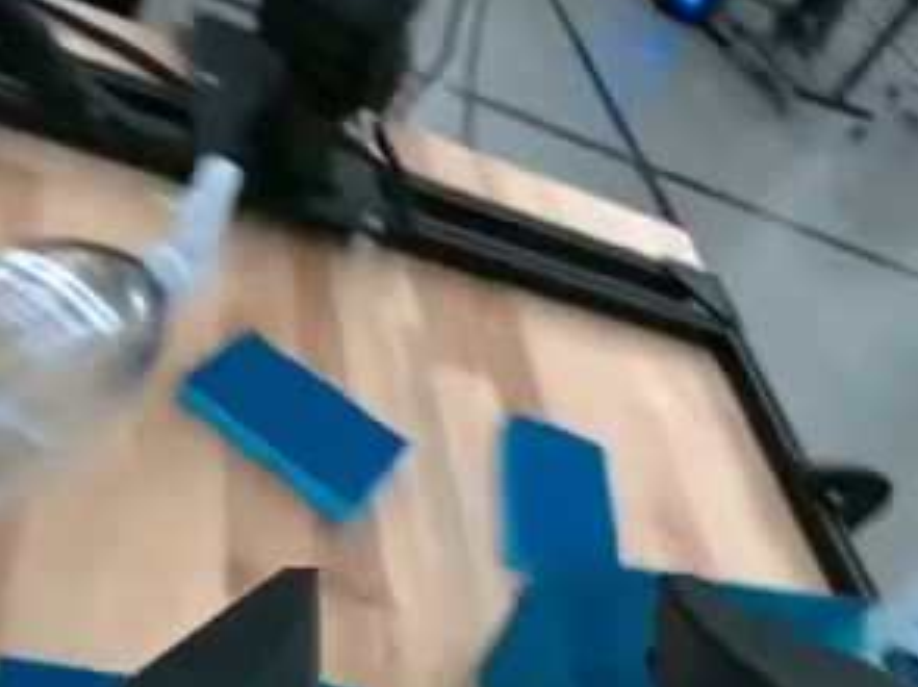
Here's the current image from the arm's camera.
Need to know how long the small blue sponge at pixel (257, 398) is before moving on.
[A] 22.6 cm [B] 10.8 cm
[B]
